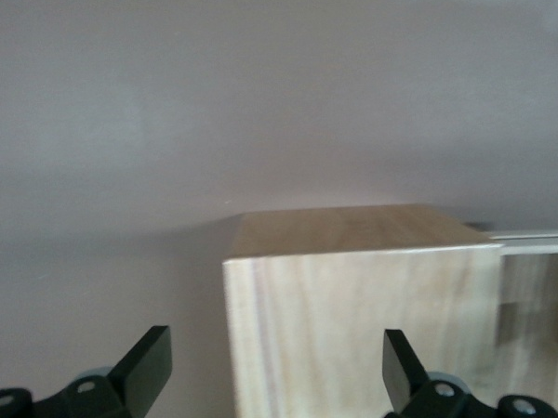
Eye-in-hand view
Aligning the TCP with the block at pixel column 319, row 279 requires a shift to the right.
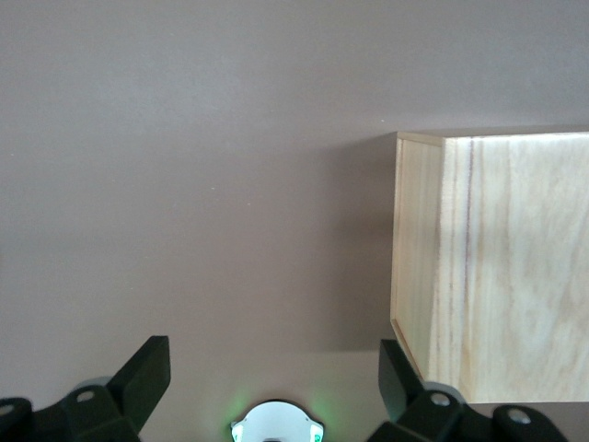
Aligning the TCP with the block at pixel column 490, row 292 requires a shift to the right.
